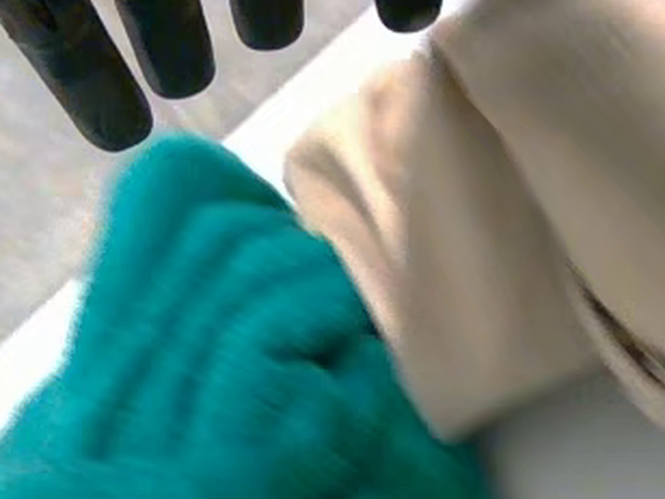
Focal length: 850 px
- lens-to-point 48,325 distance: 68.4 cm.
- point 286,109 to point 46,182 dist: 19.6 cm.
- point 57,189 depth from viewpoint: 68.5 cm.
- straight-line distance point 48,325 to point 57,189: 10.5 cm.
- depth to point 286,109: 72.8 cm.
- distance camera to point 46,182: 68.0 cm.
